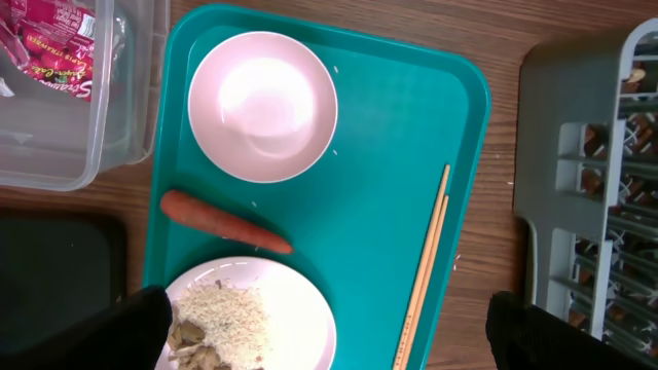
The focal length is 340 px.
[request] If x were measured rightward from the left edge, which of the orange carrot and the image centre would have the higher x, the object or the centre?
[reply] the centre
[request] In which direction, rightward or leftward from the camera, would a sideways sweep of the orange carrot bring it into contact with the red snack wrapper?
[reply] leftward
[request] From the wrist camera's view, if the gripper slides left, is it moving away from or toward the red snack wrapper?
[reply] toward
